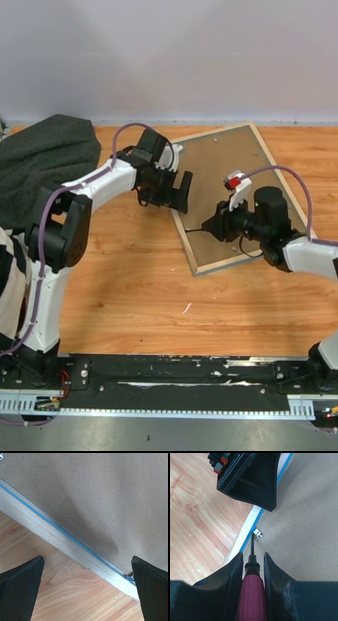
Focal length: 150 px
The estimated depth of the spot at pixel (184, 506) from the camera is 12.0 inches.
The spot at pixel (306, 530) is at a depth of 8.5 inches.
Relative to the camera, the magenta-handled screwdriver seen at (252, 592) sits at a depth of 3.8 inches.
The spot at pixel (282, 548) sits 8.6 inches from the camera.
